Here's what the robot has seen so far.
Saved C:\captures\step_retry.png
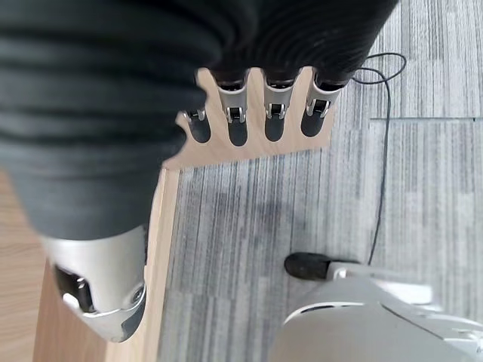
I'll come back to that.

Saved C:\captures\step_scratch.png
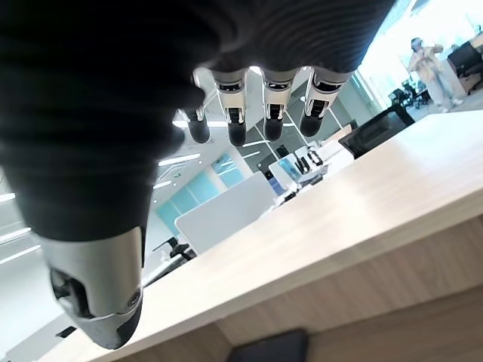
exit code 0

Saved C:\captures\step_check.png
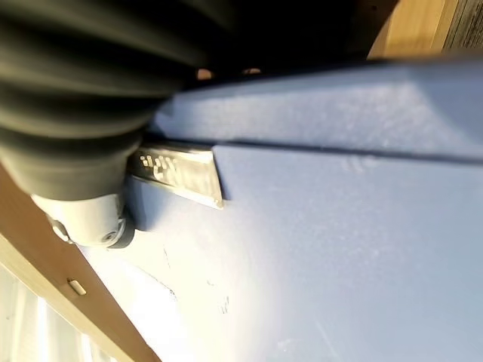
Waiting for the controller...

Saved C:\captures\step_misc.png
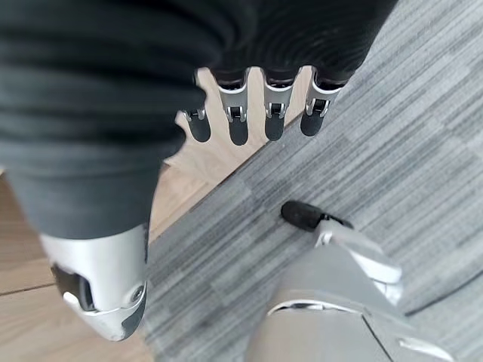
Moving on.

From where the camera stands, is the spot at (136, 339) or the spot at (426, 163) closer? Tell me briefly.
The spot at (426, 163) is in front.
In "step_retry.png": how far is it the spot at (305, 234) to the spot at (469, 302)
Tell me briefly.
36.0 cm
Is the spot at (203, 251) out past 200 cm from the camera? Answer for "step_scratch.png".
No.
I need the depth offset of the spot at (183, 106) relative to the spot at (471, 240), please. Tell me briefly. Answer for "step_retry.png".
Around -44.9 cm, I think.
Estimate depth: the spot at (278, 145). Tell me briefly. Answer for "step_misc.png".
Approximately 66.1 cm.
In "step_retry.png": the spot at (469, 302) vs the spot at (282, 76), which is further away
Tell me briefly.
The spot at (469, 302) lies farther out.
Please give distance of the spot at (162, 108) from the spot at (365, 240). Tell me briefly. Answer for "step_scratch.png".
Somewhere around 20.5 cm.
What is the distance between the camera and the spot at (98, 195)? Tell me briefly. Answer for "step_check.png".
Looks like 10.6 cm.
